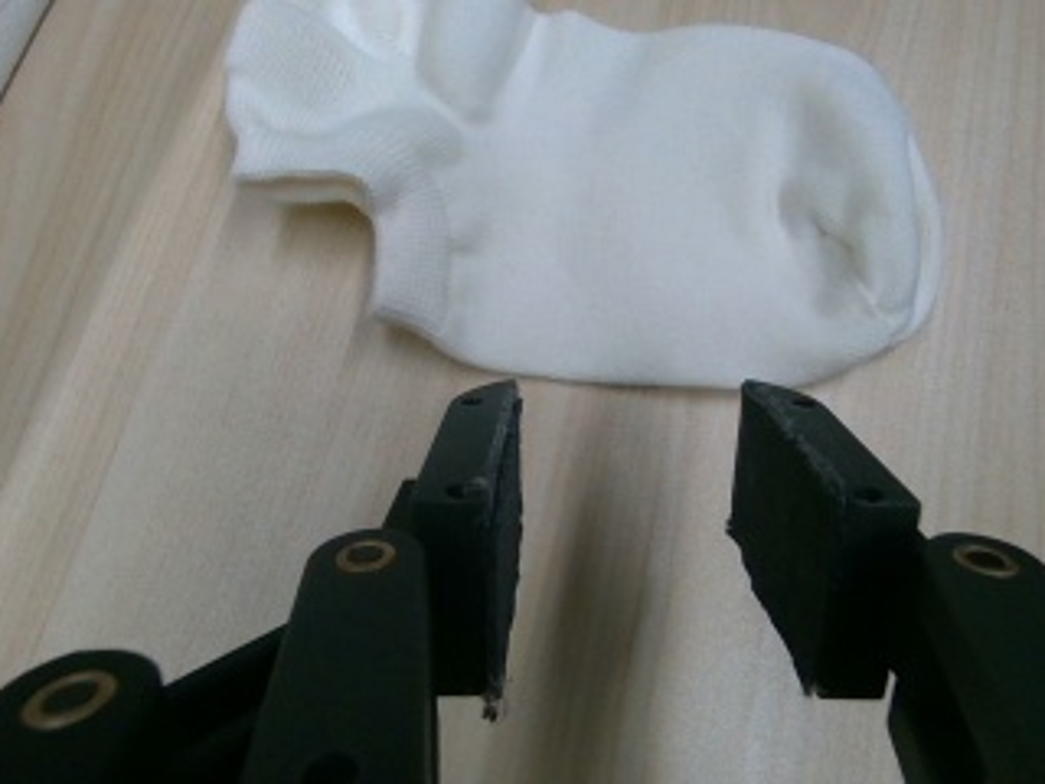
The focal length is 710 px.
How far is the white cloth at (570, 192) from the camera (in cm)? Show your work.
Actual size ≈ 15.3 cm
Edges: (235, 159), (937, 229)
Size in the image = √((937 − 235)² + (229 − 159)²) = 705 px
Distance = focal length × actual size ÷ size in the image = 710 × 15.3 ÷ 705 = 15.4 cm
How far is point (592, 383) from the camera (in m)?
0.144
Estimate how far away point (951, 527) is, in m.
0.142
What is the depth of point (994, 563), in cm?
6.9
